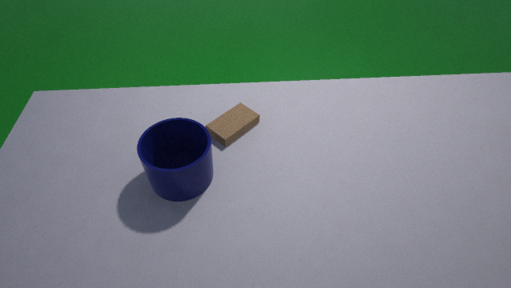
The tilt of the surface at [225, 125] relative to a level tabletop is 0 degrees.
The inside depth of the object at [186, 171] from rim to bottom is 75mm.
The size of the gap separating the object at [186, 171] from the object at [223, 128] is 38mm.
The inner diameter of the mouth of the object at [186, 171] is 95mm.
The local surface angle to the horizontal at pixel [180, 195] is 88 degrees.
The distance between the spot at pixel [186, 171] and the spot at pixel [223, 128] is 149mm.
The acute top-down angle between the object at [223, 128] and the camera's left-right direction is 48 degrees.
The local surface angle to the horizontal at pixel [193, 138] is 89 degrees.
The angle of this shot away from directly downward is 42 degrees.
